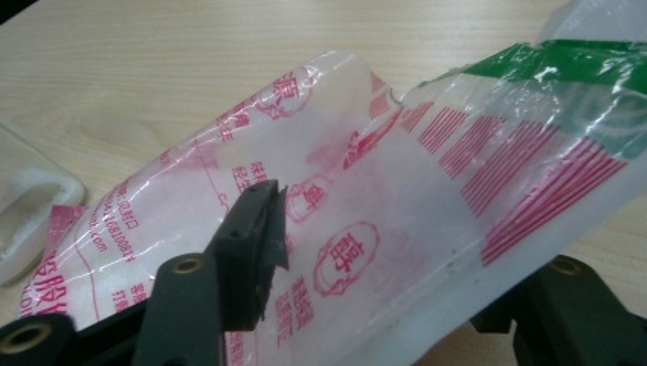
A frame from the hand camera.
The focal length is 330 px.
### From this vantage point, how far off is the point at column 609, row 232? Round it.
12cm

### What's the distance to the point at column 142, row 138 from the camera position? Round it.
23cm

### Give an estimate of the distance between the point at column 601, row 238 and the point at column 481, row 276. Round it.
10cm

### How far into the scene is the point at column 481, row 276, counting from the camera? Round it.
6cm

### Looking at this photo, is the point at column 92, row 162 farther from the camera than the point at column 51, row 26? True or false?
False

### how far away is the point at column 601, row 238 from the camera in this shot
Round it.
12cm

